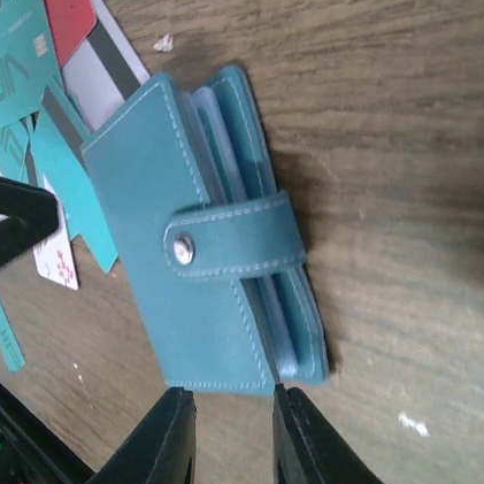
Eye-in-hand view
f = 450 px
Query: I want to know the distance between the gripper fingertips and the strap @ (250, 239).
Result: 4.9 cm
Query: Lateral offset, tool tip to the card holder @ (212, 254)?
Result: Left 0.7 cm
Query: The card holder @ (212, 254): how far in front of the fingers, along the direction the hand points?
Result: 4.9 cm
Query: In this wrist-cam shot, should you move up or down to point straight at the card holder @ (212, 254)?
Result: Up
